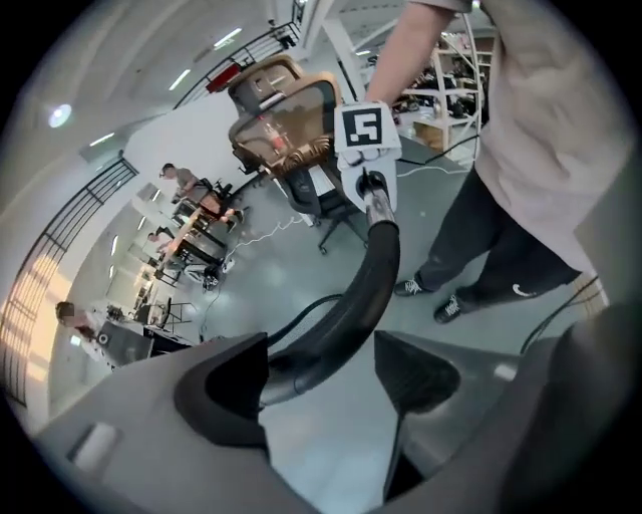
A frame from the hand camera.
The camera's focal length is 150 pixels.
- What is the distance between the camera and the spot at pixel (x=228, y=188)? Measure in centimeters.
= 309.1
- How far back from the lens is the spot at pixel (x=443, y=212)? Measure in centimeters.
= 96.2
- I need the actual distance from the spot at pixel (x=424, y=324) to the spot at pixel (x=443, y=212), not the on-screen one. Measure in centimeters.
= 84.5
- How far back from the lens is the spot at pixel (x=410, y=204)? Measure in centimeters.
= 112.7
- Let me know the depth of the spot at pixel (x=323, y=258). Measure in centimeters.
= 123.9
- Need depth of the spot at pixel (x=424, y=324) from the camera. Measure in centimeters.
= 70.2
